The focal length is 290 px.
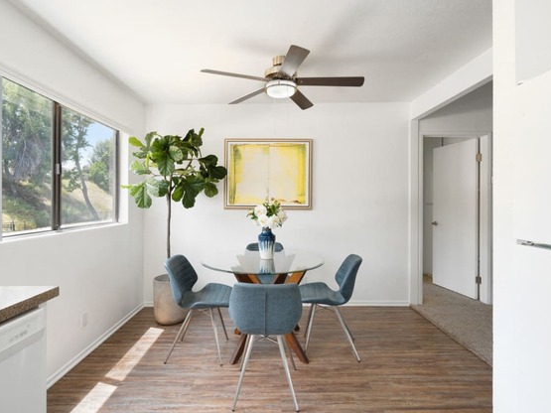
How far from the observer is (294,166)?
3775 mm

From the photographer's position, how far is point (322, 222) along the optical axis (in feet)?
12.4

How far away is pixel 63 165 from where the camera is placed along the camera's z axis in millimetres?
2412

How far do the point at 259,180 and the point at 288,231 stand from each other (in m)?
0.78

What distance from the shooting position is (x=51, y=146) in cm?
229

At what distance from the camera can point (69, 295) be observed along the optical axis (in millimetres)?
2307

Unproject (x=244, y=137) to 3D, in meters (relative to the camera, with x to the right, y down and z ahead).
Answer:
(-0.41, -0.91, 3.78)

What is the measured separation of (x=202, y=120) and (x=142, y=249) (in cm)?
187

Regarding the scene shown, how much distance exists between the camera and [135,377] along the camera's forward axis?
219cm

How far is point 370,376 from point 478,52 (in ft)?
9.37

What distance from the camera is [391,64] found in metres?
2.75

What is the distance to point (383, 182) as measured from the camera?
3.81m

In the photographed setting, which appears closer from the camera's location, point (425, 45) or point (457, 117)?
point (425, 45)

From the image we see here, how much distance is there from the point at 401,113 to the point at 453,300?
2558mm

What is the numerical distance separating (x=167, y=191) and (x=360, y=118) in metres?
2.59

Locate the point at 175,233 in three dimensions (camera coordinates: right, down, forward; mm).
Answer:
(-1324, 358, 3749)

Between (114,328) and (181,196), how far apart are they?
156cm

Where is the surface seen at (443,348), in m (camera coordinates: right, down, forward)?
(1.55, 1.32, 2.71)

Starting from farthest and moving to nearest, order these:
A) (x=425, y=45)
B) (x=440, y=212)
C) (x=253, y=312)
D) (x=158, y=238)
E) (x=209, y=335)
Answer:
1. (x=440, y=212)
2. (x=158, y=238)
3. (x=209, y=335)
4. (x=425, y=45)
5. (x=253, y=312)

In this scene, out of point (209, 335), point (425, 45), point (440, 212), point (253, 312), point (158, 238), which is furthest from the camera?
point (440, 212)

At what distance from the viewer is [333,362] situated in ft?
7.99

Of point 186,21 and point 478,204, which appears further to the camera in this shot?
point 478,204

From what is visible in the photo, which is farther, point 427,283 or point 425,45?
point 427,283
